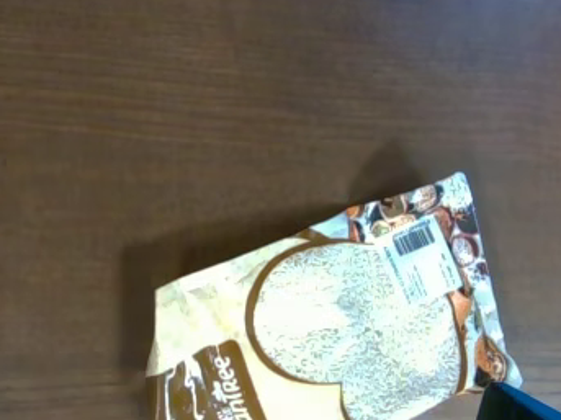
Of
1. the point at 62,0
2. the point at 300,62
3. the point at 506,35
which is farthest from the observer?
the point at 506,35

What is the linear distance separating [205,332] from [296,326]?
57 millimetres

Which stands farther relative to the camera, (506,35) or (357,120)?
(506,35)

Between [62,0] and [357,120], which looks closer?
[62,0]

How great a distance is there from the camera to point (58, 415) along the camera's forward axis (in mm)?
302

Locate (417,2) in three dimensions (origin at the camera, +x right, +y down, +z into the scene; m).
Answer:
(0.087, -0.134, 0.359)

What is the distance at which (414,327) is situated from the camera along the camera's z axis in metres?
0.34

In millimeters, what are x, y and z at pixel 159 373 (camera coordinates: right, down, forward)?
(-71, 95, 300)

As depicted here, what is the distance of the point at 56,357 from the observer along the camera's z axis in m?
0.30

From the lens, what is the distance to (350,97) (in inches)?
13.72

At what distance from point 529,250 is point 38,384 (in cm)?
33.6

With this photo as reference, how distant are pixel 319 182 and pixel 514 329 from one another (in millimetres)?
175

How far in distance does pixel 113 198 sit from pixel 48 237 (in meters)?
0.04

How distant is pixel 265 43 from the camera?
1.092ft

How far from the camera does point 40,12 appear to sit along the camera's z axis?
0.969 ft

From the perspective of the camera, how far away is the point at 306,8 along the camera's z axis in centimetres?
33.9

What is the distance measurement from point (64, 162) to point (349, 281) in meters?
0.19

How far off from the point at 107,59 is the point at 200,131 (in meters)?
0.07

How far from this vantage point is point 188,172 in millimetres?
321

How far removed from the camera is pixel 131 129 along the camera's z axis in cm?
31.1

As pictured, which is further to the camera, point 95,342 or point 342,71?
point 342,71

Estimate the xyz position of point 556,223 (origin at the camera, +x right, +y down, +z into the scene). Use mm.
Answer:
(190, 10, 393)

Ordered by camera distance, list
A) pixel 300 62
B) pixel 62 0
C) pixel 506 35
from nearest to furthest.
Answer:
pixel 62 0
pixel 300 62
pixel 506 35
